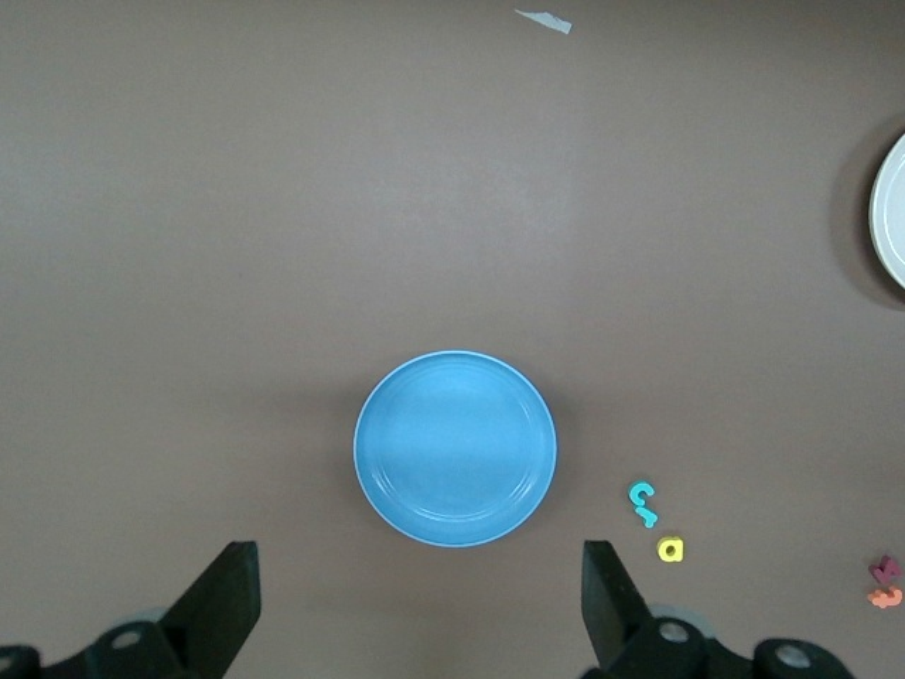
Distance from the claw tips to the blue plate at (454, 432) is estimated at 39 cm.
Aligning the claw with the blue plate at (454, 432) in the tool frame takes 1 cm right and 6 cm down.
